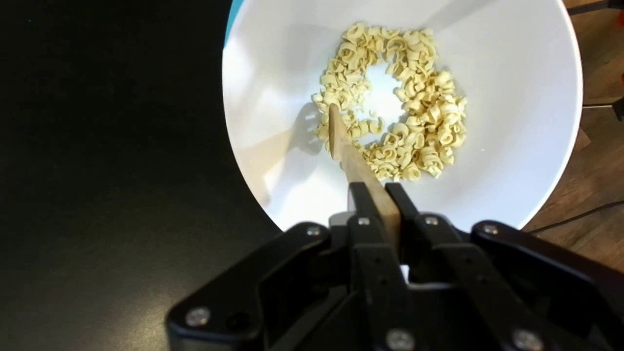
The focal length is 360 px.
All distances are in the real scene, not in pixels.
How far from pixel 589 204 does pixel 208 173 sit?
1.352 meters

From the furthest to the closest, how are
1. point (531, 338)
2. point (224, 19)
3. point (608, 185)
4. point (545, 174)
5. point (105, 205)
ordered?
point (608, 185) > point (105, 205) > point (224, 19) > point (545, 174) > point (531, 338)

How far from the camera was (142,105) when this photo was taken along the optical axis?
0.450m

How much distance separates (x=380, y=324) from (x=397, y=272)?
23 mm

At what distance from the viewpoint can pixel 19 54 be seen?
443 mm

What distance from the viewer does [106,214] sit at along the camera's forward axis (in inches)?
18.88

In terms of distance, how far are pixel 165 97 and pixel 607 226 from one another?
4.905 feet

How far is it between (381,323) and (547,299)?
62mm

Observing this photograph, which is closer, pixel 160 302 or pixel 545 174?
pixel 545 174

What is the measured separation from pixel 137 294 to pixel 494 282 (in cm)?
52.6

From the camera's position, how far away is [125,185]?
47.1 cm

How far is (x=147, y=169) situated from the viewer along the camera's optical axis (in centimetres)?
46.6

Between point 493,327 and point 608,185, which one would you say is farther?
point 608,185

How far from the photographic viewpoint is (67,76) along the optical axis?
0.446m

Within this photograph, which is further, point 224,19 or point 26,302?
point 26,302

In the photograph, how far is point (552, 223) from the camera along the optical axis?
4.150ft

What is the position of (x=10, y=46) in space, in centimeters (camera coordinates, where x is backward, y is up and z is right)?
(-44.2, 16.1, -37.4)

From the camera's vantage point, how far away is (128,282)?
499mm

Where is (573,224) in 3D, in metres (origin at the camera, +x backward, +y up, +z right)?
(-1.267, -0.171, 0.917)

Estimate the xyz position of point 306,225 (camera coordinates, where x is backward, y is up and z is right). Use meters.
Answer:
(-0.123, -0.017, -0.003)

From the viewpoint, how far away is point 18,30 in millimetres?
438

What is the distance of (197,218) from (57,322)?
10.45 inches

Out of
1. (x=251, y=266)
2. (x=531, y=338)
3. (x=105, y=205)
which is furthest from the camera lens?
(x=105, y=205)
